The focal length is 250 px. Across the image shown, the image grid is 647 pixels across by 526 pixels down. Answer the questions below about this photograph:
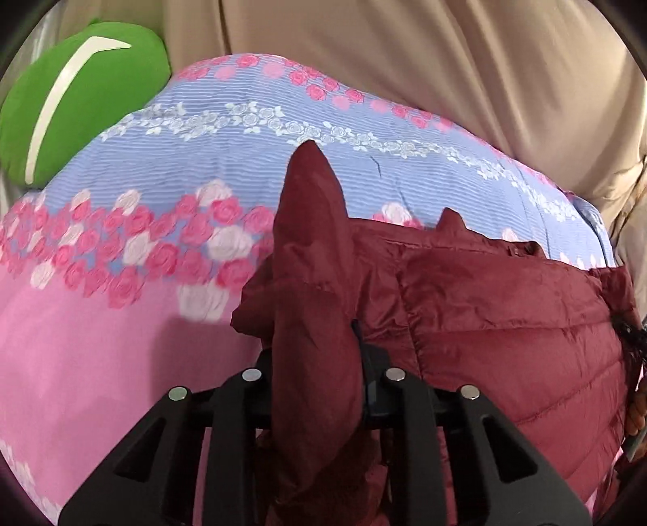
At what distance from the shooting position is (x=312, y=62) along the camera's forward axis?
1.083ft

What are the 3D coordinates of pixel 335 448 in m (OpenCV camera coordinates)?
(0.004, 0.056, 0.062)

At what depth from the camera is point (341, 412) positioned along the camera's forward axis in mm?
66

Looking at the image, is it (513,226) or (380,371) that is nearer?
(380,371)

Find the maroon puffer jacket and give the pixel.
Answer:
(485, 323)

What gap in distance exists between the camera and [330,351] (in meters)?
0.078

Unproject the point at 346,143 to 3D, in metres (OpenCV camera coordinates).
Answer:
(0.031, -0.158, 0.298)

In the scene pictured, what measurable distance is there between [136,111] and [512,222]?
0.604m

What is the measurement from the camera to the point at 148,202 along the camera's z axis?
0.635 feet

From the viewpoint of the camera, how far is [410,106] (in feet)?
1.237

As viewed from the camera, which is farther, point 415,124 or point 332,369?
point 415,124

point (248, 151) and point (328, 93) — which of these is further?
point (328, 93)

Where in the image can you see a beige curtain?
[445,60]

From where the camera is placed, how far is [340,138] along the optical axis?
0.992 feet

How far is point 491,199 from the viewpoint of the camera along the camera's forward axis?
0.294m

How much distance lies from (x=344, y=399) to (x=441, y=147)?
1.282 feet

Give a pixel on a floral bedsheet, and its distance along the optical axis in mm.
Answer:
(121, 344), 124 mm

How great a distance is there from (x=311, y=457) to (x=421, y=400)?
38 mm

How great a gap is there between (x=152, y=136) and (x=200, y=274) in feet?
0.755

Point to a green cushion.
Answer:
(72, 101)

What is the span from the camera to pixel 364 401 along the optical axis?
0.234 ft
